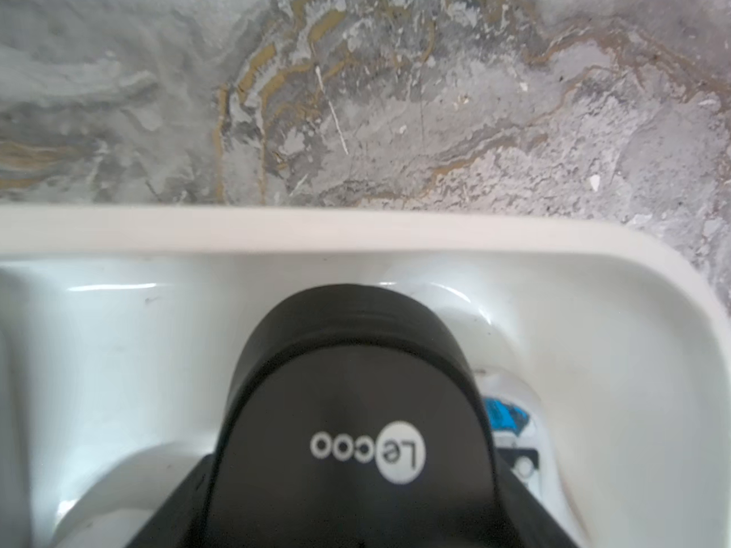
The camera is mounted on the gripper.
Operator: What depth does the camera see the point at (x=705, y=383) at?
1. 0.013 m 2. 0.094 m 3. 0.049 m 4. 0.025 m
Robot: 2. 0.094 m
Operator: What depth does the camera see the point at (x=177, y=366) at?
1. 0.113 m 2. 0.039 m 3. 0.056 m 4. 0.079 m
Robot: 1. 0.113 m
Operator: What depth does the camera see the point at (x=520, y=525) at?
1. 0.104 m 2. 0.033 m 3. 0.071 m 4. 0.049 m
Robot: 3. 0.071 m
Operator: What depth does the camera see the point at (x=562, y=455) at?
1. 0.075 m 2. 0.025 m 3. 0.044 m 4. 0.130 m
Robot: 4. 0.130 m
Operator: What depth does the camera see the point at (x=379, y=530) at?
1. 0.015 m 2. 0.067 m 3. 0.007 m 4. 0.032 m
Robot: 2. 0.067 m
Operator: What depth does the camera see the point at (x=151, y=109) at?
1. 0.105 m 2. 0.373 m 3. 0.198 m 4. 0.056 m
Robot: 1. 0.105 m
